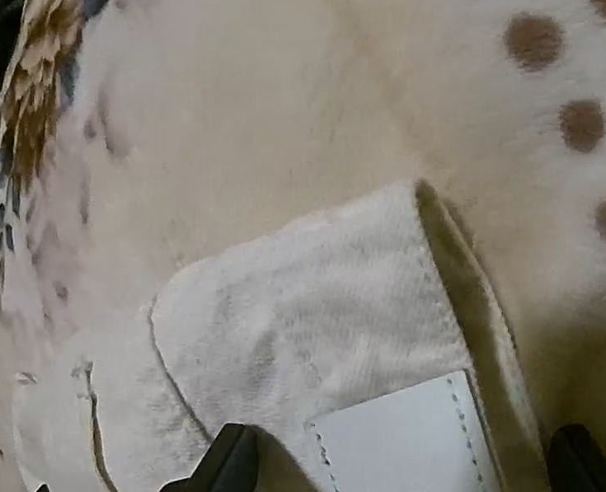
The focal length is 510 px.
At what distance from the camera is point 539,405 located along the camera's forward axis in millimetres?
93

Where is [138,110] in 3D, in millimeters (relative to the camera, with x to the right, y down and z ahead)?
(-60, -49, 171)

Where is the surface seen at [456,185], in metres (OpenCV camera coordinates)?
(0.031, -0.013, 0.099)

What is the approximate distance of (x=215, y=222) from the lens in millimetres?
146

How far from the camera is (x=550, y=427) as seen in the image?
9.2cm

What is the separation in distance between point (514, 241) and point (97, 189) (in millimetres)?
165

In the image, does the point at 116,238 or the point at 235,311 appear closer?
the point at 235,311

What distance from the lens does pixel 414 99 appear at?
0.10m

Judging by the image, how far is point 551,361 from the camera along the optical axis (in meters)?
0.09

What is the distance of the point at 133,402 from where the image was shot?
0.15 m

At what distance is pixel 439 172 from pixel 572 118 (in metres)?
0.03

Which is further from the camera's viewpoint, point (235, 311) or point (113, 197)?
point (113, 197)

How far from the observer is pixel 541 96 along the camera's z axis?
8.6 cm

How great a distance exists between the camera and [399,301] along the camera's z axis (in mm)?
98

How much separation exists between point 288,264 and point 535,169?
5.6 centimetres

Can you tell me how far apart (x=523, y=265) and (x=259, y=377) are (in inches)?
2.62

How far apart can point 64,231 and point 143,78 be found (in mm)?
95

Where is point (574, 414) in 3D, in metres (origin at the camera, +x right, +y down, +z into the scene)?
(0.055, 0.034, 0.089)

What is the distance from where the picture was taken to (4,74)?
1.195 feet

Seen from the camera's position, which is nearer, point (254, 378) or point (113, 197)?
point (254, 378)

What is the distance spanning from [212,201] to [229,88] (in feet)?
0.11
